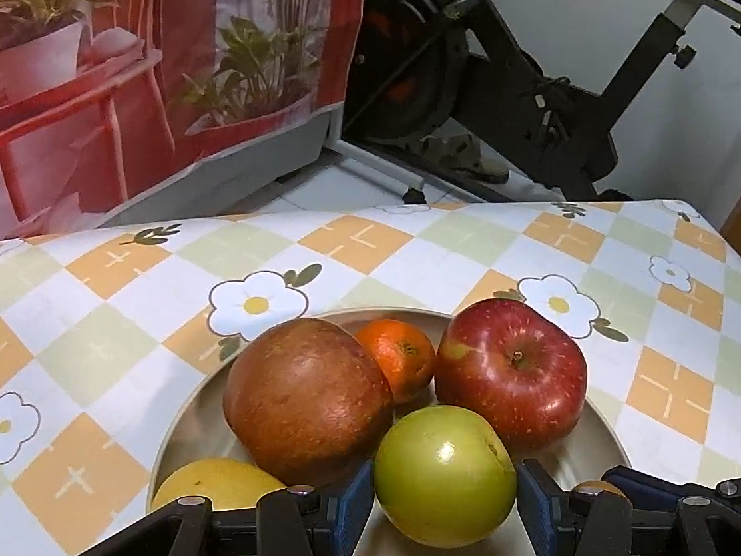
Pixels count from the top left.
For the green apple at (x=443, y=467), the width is 4.0 cm.
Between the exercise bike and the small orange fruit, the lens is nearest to the small orange fruit.
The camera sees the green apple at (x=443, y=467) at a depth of 13.6 cm.
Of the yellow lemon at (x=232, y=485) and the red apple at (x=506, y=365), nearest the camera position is the yellow lemon.
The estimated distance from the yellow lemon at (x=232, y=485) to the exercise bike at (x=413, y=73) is 115.3 cm.
